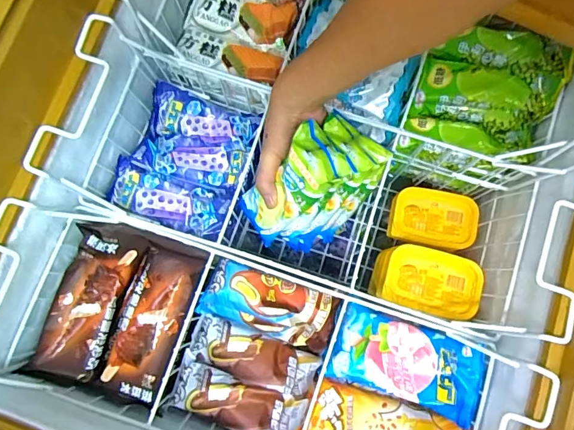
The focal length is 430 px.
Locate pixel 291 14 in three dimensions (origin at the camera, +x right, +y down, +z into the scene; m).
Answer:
(0.007, -0.284, 0.606)

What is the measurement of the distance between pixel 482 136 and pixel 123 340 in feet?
1.789

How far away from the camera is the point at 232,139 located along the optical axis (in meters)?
0.603

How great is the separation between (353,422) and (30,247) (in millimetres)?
417

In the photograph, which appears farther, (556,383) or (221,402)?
(221,402)

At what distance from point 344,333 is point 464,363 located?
0.480 feet

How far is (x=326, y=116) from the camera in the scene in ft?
1.643

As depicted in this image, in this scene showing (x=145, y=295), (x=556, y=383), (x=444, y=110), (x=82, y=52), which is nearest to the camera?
(x=556, y=383)

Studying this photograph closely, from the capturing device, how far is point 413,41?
0.356 metres

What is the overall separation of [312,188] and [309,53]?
13.8cm

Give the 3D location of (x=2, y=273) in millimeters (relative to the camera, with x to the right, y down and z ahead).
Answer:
(-293, 60, 446)

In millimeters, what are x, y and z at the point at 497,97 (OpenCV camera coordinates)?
(279, -155, 564)

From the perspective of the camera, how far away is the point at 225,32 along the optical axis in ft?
1.999

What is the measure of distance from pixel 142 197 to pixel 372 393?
0.386 metres

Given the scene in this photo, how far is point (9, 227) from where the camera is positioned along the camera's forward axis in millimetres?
441

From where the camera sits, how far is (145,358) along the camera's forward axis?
1.691 ft

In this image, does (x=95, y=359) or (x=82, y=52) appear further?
(x=95, y=359)

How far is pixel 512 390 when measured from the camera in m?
0.439

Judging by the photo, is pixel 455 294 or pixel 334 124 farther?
pixel 455 294

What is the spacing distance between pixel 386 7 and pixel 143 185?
15.16 inches

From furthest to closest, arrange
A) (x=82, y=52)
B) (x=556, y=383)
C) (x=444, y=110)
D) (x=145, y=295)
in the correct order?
(x=444, y=110), (x=145, y=295), (x=82, y=52), (x=556, y=383)

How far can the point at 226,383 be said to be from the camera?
1.809ft

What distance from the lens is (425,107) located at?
610mm
